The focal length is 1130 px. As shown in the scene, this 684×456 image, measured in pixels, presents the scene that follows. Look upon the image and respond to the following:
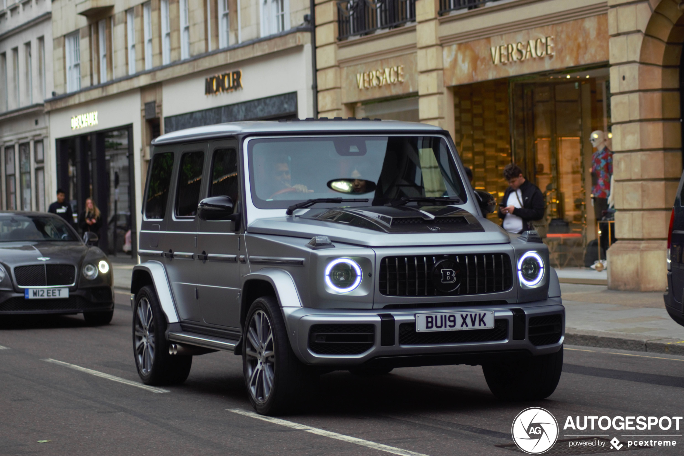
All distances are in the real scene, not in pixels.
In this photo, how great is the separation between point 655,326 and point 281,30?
16258 millimetres

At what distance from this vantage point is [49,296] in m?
14.5

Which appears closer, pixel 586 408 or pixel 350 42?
pixel 586 408

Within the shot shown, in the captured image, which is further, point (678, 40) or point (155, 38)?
point (155, 38)

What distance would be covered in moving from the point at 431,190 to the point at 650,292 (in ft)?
31.2

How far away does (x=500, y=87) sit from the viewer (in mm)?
20547

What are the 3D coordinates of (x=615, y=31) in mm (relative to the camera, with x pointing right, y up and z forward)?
(4157, 2980, 17125)

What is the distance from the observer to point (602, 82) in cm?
1828

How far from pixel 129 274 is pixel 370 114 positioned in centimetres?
732

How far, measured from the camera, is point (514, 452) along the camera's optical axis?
19.7 ft

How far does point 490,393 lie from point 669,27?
1019 centimetres

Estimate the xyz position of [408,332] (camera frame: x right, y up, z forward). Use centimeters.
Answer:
(40, -62, 675)

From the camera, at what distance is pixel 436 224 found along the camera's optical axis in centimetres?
711

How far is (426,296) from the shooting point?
6.81 metres

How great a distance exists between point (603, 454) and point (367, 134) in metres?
3.14

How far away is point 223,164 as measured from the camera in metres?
8.27

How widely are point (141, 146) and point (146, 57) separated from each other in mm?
2646

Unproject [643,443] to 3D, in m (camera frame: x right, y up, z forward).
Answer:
(1.66, -1.19, 6.19)

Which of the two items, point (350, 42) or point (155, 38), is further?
point (155, 38)

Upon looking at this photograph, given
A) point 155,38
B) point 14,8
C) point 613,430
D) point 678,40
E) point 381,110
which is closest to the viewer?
point 613,430

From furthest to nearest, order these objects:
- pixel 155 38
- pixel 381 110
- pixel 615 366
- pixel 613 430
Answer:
pixel 155 38 → pixel 381 110 → pixel 615 366 → pixel 613 430

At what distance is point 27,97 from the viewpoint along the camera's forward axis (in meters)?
43.2

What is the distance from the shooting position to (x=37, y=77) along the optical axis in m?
41.9
